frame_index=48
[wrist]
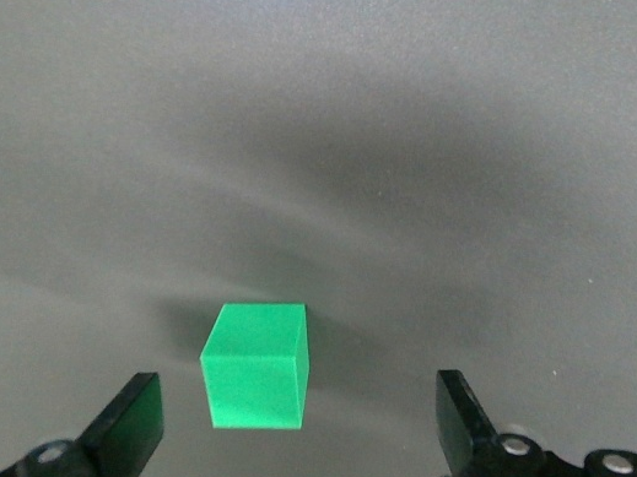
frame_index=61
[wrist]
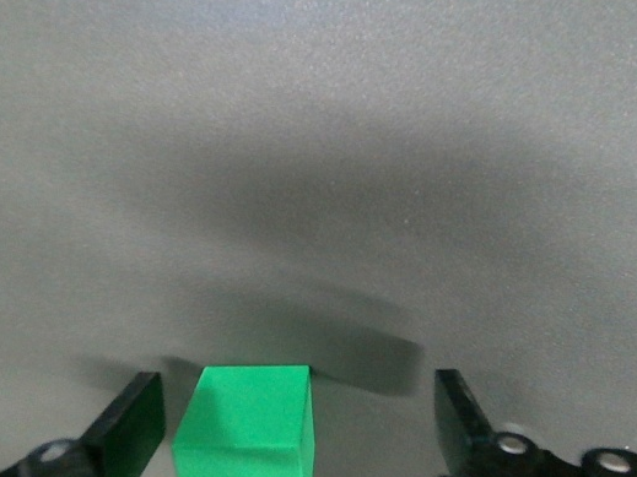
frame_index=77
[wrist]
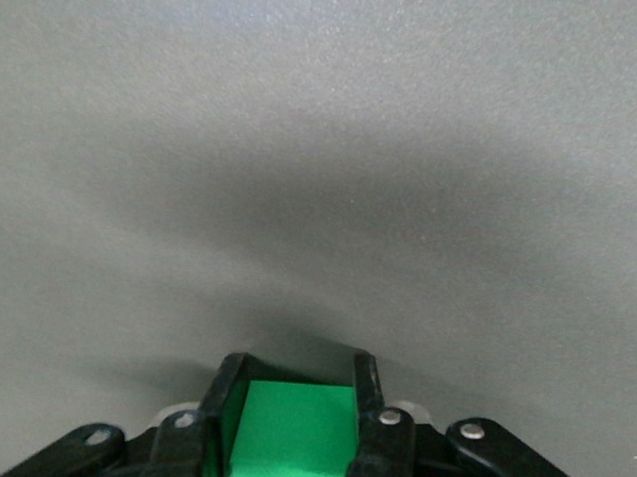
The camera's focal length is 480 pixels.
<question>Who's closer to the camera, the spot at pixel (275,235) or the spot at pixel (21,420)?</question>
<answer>the spot at pixel (275,235)</answer>
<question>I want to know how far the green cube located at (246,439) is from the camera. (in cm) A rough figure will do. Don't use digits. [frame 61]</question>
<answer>thirteen centimetres</answer>
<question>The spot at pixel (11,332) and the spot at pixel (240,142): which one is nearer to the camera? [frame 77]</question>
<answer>the spot at pixel (240,142)</answer>
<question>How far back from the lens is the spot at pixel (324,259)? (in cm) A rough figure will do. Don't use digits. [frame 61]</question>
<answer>fourteen centimetres</answer>
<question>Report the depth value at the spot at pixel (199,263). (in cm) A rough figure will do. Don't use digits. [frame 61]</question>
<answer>fourteen centimetres</answer>
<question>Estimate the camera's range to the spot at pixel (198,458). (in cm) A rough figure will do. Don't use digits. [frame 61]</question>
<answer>thirteen centimetres</answer>
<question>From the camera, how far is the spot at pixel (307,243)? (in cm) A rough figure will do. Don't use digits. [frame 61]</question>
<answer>fourteen centimetres</answer>
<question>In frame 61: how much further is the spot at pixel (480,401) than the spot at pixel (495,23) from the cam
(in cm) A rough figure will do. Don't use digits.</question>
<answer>four centimetres</answer>
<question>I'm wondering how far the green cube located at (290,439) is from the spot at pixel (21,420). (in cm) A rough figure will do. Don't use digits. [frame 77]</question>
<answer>ten centimetres</answer>
